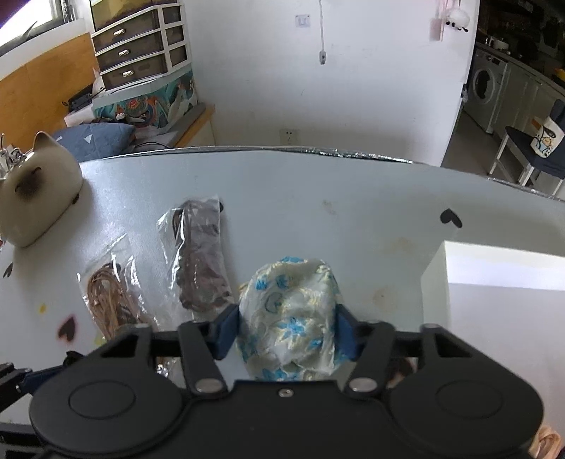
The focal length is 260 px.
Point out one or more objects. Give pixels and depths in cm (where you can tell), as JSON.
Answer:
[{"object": "white box", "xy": [494, 279], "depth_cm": 18.3}, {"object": "cord", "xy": [109, 300]}]

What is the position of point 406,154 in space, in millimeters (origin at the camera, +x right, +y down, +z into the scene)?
(568, -436, 1119)

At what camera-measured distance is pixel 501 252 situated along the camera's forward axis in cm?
16.0

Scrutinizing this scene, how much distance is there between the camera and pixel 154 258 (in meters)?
0.231

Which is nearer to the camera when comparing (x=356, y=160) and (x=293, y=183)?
(x=293, y=183)

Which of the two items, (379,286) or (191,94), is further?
(191,94)

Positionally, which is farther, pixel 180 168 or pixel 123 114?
pixel 123 114

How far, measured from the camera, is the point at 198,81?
961mm

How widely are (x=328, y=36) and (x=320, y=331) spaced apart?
1.052m

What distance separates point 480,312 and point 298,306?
16.9cm

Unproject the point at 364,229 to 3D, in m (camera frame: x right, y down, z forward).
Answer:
(0.072, -0.015, 0.243)

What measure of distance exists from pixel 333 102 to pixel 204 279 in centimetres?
103.9

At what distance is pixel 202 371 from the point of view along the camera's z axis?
0.061 m

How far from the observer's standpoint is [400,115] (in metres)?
0.968

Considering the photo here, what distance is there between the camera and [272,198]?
0.274 meters

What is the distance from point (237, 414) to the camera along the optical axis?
48 millimetres

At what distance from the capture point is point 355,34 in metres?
0.729

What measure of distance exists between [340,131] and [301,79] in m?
0.295
